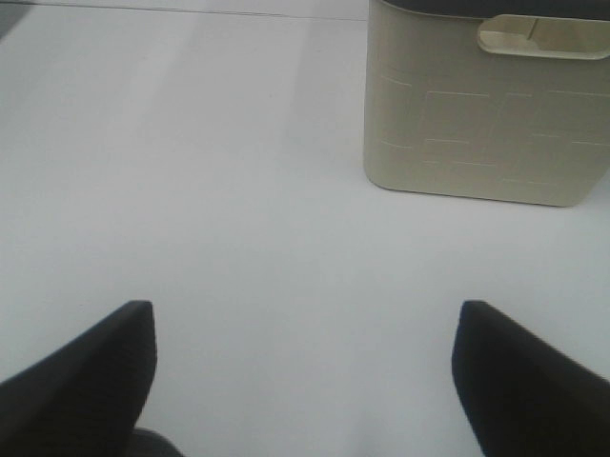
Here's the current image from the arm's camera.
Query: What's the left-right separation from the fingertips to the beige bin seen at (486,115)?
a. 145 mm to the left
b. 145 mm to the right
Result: b
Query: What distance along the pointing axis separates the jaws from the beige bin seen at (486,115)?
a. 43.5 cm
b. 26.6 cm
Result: b
